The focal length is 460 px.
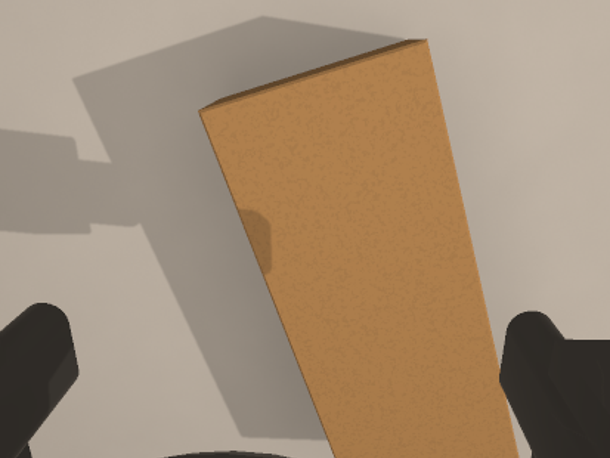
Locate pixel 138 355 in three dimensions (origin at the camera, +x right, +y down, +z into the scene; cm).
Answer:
(-6.9, 5.2, 20.1)

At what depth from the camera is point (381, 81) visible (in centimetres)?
12.4

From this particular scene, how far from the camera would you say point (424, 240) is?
0.141m

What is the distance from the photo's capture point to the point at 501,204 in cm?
16.8

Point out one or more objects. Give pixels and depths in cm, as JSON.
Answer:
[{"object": "box", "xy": [371, 262], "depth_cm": 14.5}]

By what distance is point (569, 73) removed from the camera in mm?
149

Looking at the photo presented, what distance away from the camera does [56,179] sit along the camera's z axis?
17.2cm

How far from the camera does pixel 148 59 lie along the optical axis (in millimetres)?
154

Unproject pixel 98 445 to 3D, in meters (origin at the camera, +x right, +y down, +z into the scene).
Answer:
(-0.092, 0.097, 0.221)

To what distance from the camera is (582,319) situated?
7.31 inches

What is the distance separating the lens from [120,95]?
0.523 feet
